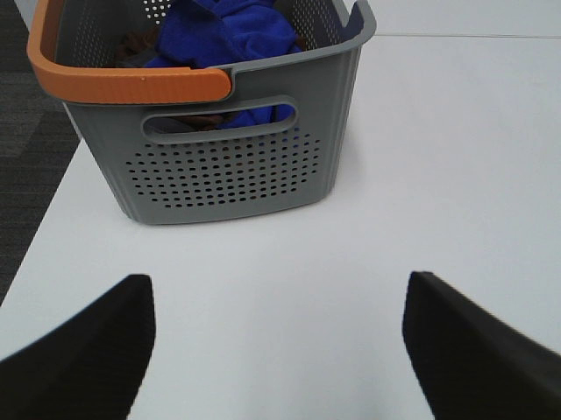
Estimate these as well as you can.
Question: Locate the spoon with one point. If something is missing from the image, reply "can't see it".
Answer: can't see it

Question: What's the z-distance of the spot at pixel (308, 205) from the camera?
Answer: 0.465 m

Question: Is the grey perforated basket seen at (229, 167) more than 0.88 m from where the picture was taken? If something is missing from the image, reply "can't see it".
Answer: no

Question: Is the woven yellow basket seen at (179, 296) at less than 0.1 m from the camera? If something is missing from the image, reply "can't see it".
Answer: can't see it

